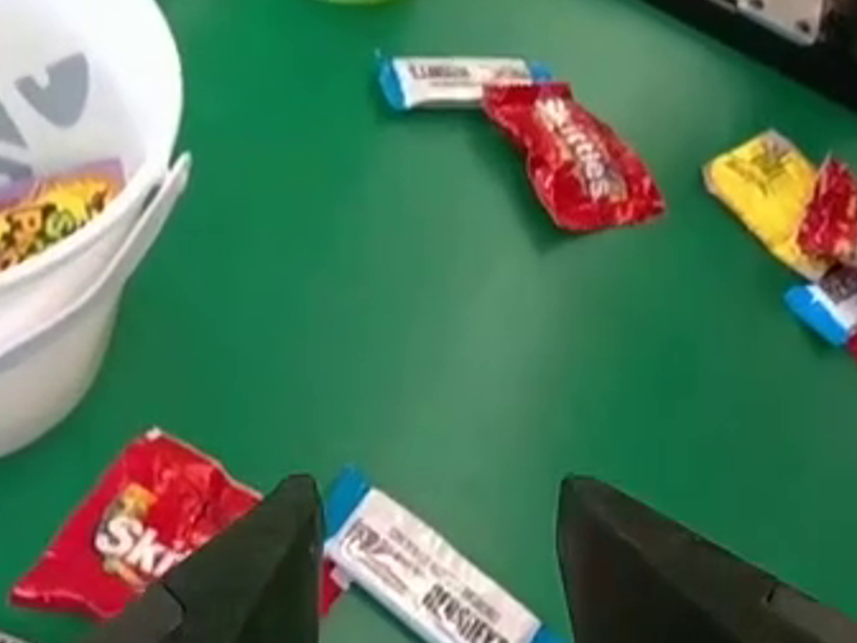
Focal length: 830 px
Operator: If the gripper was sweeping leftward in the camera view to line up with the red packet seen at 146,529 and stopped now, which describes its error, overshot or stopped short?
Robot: stopped short
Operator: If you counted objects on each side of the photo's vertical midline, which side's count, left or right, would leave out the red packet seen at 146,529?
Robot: right
